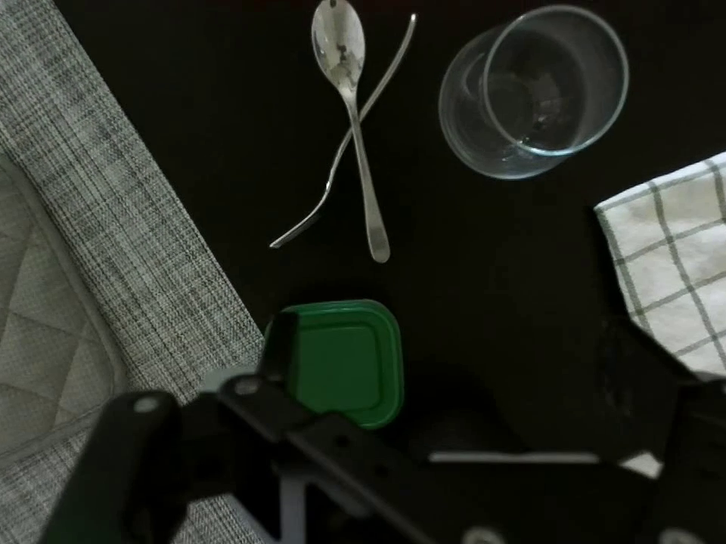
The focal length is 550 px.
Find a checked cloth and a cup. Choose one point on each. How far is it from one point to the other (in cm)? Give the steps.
Checked cloth: at (713, 231), depth: about 37.3 cm
Cup: at (535, 80), depth: about 35.4 cm
Gap in the image plane: about 15.8 cm
Depth gap = 37.3 - 35.4 = 1.9 cm
Distance = sqrt(gap in the image plane^2 + depth gap^2) = sqrt(15.8^2 + 1.9^2) = 15.9 cm
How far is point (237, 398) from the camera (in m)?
0.110
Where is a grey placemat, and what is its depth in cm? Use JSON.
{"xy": [1, 91], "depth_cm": 37.6}
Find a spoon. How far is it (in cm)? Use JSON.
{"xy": [336, 27], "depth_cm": 36.6}
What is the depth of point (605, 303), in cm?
39.4
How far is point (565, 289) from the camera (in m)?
0.394
